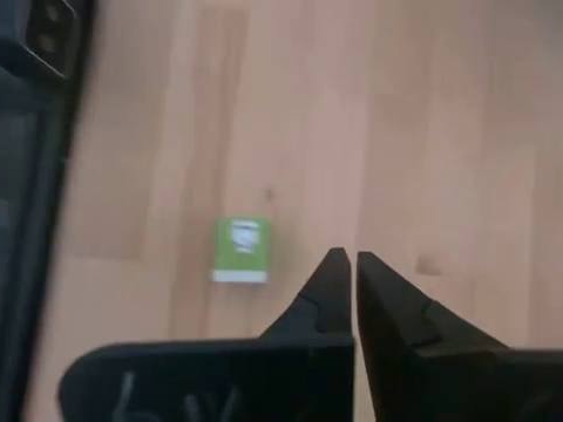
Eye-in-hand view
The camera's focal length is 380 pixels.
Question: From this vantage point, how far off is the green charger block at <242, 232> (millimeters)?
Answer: 223 millimeters

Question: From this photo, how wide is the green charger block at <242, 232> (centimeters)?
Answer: 3.1 centimeters

